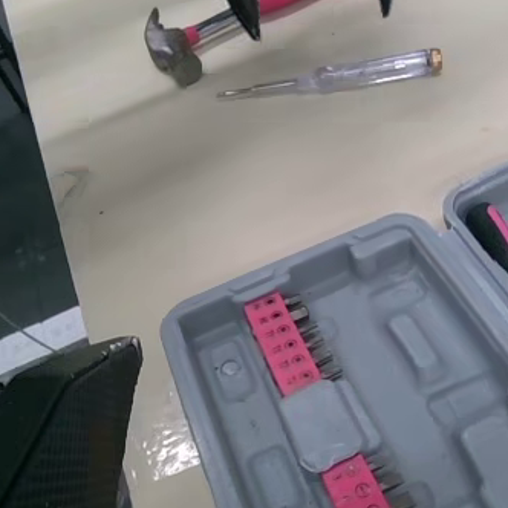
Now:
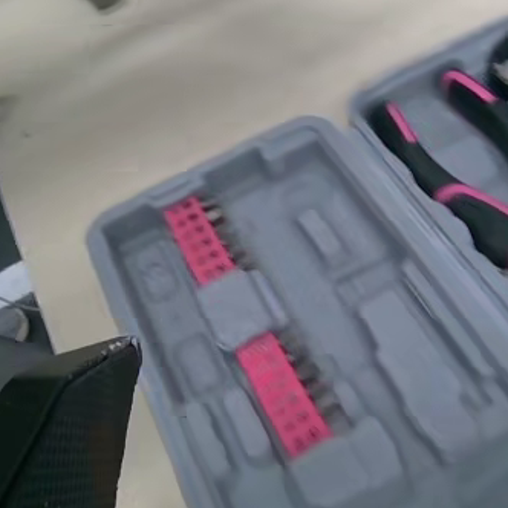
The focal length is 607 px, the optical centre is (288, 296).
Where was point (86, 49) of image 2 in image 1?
[167, 127]
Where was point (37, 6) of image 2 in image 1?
[120, 81]
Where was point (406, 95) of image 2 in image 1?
[507, 198]
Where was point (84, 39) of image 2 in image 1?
[166, 116]
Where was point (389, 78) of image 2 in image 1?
[487, 178]
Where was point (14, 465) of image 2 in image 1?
on the gripper
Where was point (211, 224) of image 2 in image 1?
[296, 324]
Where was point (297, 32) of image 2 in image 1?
[384, 122]
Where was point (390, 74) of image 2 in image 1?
[489, 173]
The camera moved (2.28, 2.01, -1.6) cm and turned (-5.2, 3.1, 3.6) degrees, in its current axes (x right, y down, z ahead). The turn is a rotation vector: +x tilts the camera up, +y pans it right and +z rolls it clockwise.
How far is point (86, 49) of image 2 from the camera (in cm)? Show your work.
Match in image 1: (167, 127)
Lens distortion: small
Without the rotation = (167, 127) rotated by (5.2, -3.1, -3.6) degrees = (116, 73)
Parallax in x = 116 - 86 = 30 px
Pixels from centre = 116 - 288 = -172 px
Depth = (focal length * move right - pixels from centre * move ahead) / parallax = (607 * 2.28 - (-172) * (-1.6)) / 30 = (1383.96 - 275.2) / 30 = 1108.76 / 30 = 37.0 cm
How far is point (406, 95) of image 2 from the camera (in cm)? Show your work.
Match in image 1: (507, 198)
Lens distortion: small
Without the rotation = (507, 198) rotated by (5.2, -3.1, -3.6) degrees = (466, 130)
Parallax in x = 466 - 406 = 60 px
Pixels from centre = 466 - 288 = 178 px
Depth = (focal length * move right - pixels from centre * move ahead) / parallax = (607 * 2.28 - 178 * (-1.6)) / 60 = (1383.96 - (-284.8)) / 60 = 1668.76 / 60 = 27.8 cm
